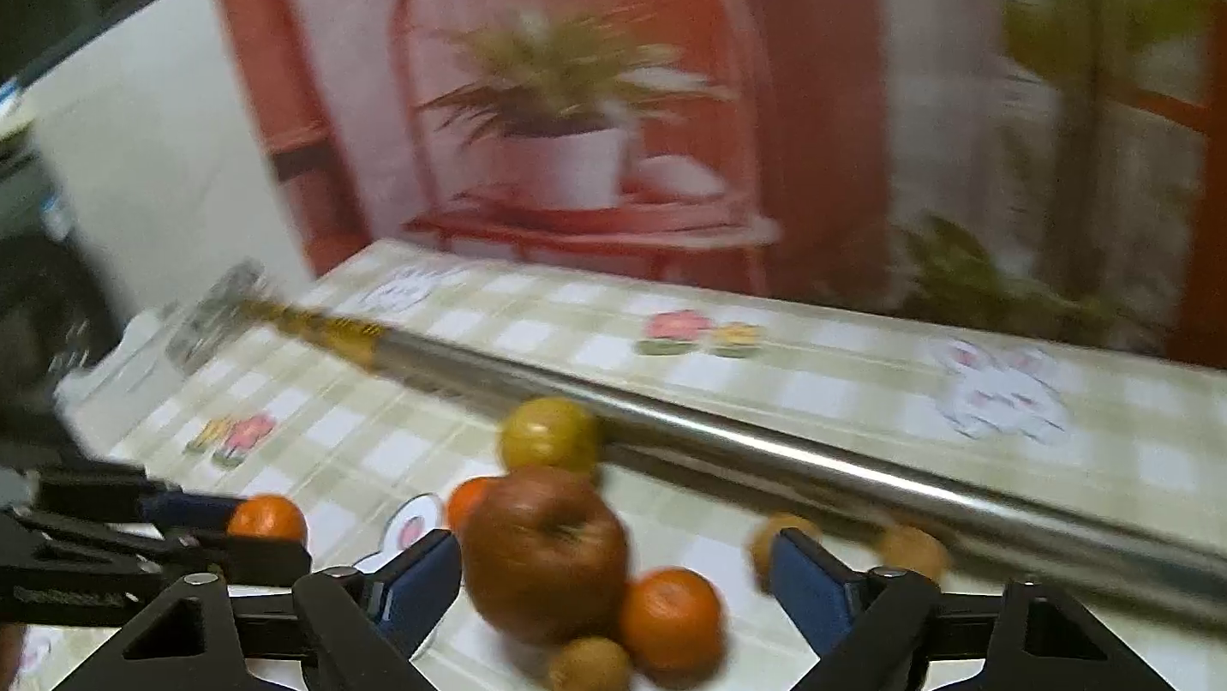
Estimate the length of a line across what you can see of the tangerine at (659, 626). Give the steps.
Physical size ≈ 3.7 cm
Edge pixels: (620, 626), (724, 626)
Size in pixels = 724 - 620 = 104 px
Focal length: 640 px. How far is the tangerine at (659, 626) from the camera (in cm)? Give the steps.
Distance = focal length * physical size / size in pixels = 640 * 3.7 / 104 = 22.8 cm
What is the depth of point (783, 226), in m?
0.604
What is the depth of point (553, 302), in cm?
47.6
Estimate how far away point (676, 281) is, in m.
0.687
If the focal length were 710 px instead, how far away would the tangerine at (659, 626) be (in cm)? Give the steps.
Distance = focal length * physical size / size in pixels = 710 * 3.7 / 104 = 25.3 cm
